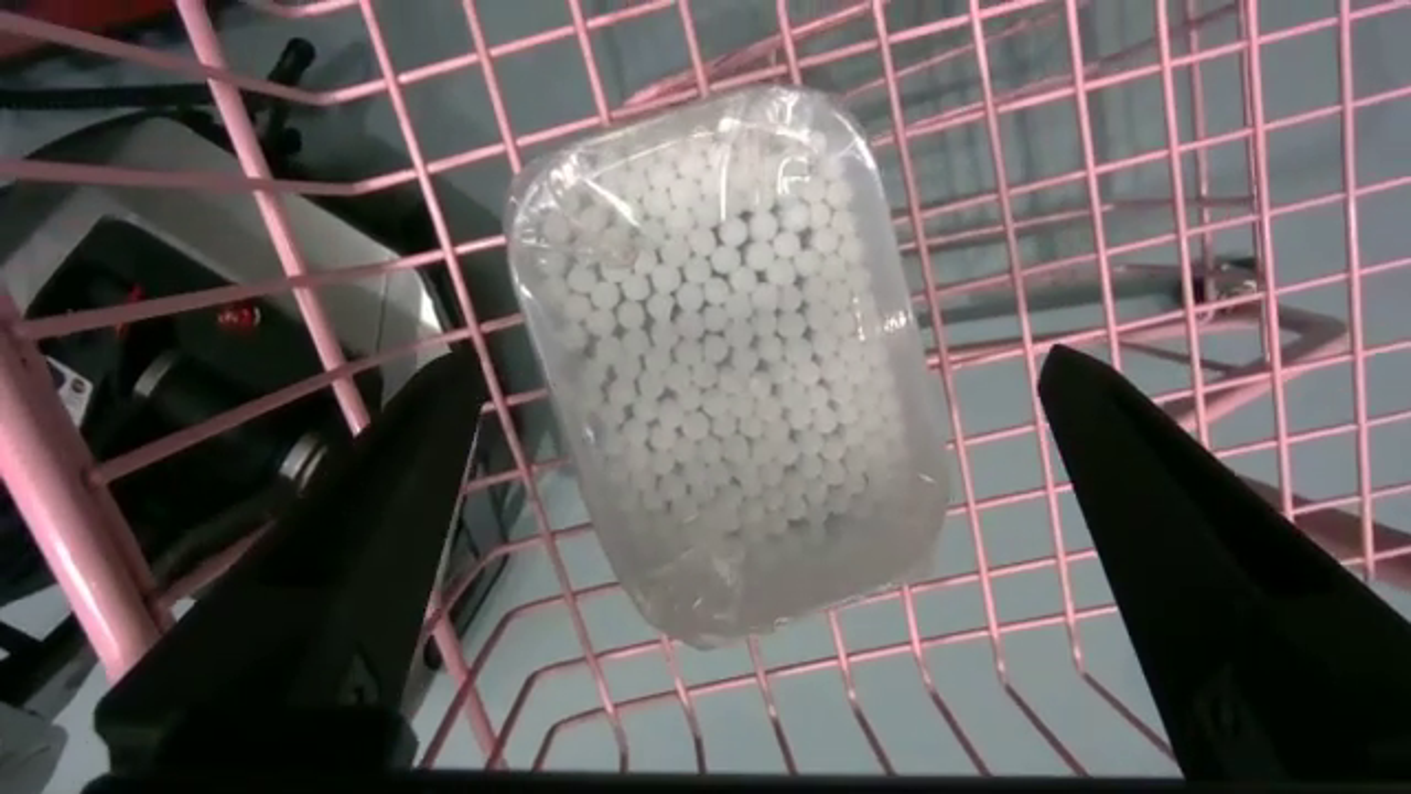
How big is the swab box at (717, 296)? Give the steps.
Actual size ~ 9.0 cm
Endpoints: (659, 115), (818, 608)
Size in the image = sqrt((818 - 659)**2 + (608 - 115)**2) = 518 px
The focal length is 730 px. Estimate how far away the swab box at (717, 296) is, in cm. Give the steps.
Distance = focal length * actual size / size in the image = 730 * 9.0 / 518 = 12.7 cm
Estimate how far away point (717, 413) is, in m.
0.13
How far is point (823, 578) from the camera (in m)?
0.13
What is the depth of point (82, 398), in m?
0.66
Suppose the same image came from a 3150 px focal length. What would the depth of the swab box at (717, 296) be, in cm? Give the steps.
Distance = focal length * actual size / size in the image = 3150 * 9.0 / 518 = 54.7 cm
